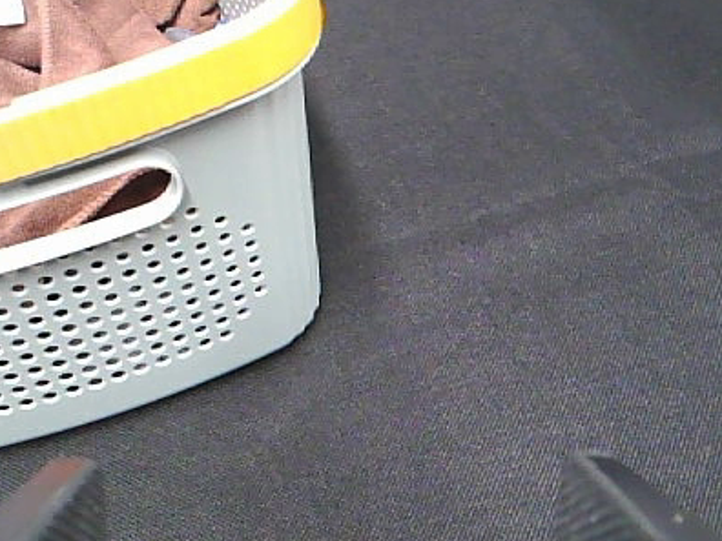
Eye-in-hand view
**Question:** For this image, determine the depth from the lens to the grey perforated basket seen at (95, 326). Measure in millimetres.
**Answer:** 370 millimeters

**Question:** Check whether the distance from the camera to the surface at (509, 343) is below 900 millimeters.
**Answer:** yes

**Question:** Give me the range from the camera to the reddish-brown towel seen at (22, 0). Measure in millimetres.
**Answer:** 466 millimeters

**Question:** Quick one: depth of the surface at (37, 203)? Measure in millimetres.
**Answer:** 326 millimeters

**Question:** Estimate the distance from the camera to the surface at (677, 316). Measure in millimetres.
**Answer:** 450 millimeters

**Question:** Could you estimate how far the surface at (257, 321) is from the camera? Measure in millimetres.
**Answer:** 412 millimeters

